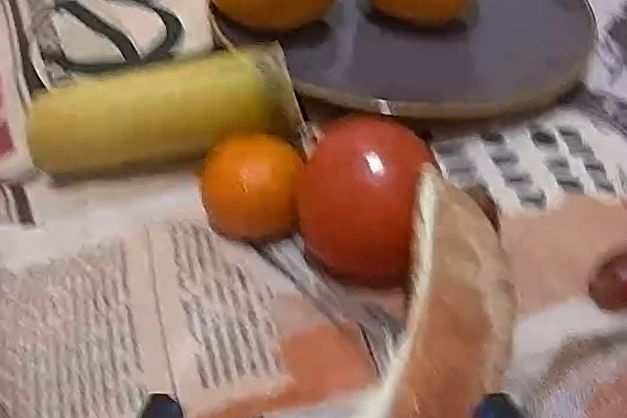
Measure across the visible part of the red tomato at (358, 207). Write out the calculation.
Physical span ≈ 5.0 cm
Edges: (342, 276), (379, 119)
Apparent span = √((379 − 342)² + (276 − 119)²) = 161 px
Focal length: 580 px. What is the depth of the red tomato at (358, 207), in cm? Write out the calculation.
Distance from the camera = focal length × physical span ÷ apparent span = 580 × 5.0 ÷ 161 = 18.0 cm
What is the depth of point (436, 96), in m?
0.231
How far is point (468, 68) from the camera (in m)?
0.251
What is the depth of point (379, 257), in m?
0.172
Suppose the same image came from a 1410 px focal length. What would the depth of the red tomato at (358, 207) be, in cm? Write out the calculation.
Distance from the camera = focal length × physical span ÷ apparent span = 1410 × 5.0 ÷ 161 = 43.8 cm
